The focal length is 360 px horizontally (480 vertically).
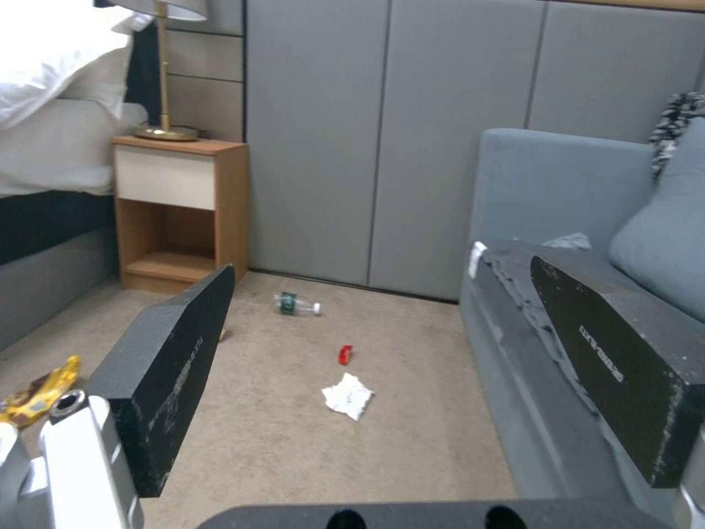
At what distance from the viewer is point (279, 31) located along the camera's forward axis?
1.313 meters

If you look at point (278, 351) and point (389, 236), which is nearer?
point (278, 351)

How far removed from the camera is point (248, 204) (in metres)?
1.573

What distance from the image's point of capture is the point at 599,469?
466mm

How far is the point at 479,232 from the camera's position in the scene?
1299 mm

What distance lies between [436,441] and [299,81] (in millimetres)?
1062

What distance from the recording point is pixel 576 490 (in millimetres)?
514

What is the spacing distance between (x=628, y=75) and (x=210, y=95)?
61.70 inches

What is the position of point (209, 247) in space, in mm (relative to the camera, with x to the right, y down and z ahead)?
(-661, -59, 1638)

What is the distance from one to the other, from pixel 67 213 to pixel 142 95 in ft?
1.492

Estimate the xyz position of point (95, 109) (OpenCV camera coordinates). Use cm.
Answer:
(-87.3, -39.6, 119.4)

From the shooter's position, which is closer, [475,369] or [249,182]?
[475,369]

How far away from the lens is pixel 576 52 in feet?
3.886

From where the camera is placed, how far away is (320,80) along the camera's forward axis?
1344mm

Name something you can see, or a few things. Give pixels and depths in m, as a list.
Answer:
- white scrap (349, 395): 1.001 m

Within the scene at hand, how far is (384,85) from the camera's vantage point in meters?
1.316

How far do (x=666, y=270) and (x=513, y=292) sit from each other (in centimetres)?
44.4

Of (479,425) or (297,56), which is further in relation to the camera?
(297,56)
